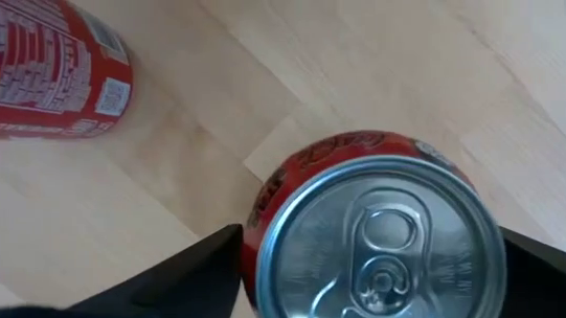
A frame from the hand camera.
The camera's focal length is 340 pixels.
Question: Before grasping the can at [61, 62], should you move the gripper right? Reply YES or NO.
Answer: NO.

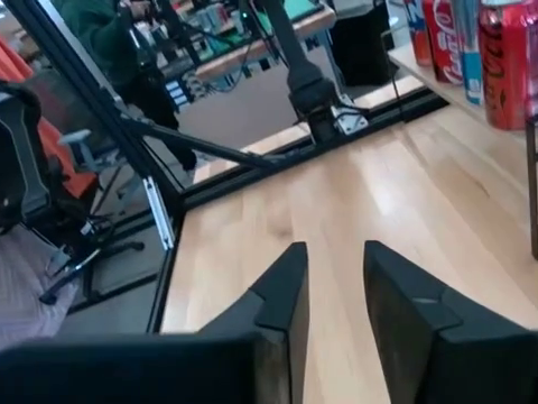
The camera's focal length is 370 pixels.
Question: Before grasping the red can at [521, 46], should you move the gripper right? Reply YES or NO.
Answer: YES.

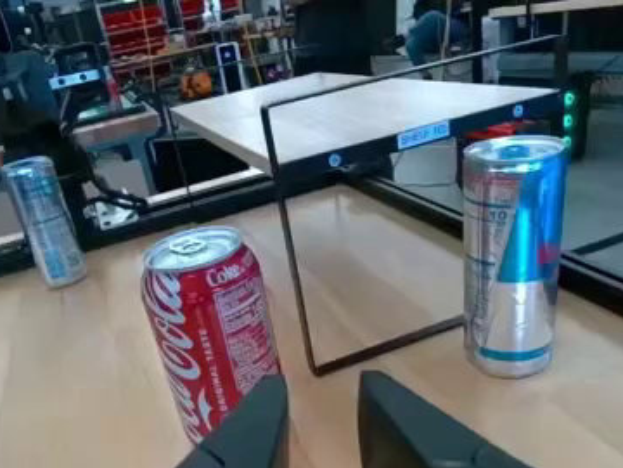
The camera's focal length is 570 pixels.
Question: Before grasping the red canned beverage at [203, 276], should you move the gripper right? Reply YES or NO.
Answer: NO.

